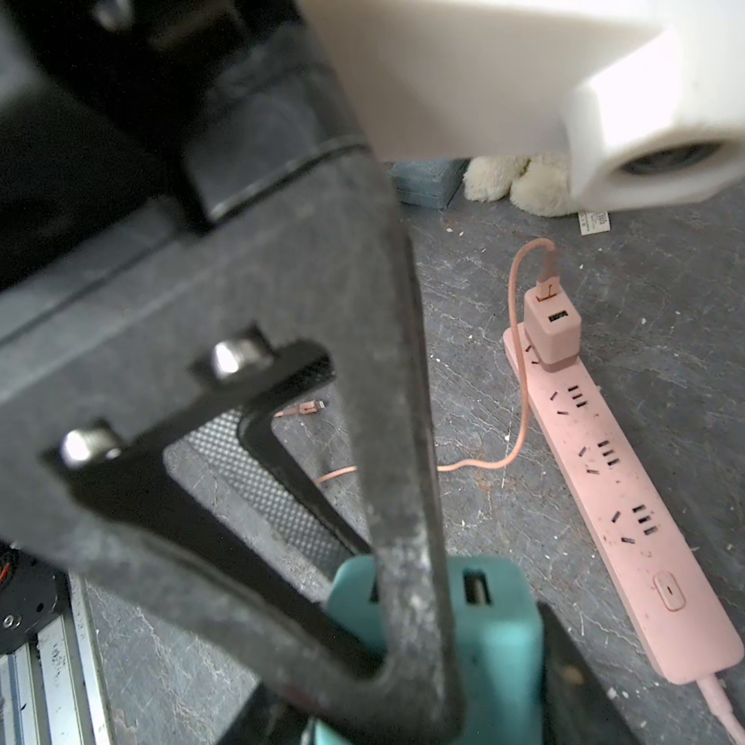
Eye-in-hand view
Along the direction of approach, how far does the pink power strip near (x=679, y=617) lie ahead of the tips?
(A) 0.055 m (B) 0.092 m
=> (B)
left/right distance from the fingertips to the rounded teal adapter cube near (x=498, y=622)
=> right: 0.010 m
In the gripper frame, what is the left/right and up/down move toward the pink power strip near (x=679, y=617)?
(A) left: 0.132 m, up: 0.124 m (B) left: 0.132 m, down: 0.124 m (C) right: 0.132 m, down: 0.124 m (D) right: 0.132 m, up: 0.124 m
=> (C)
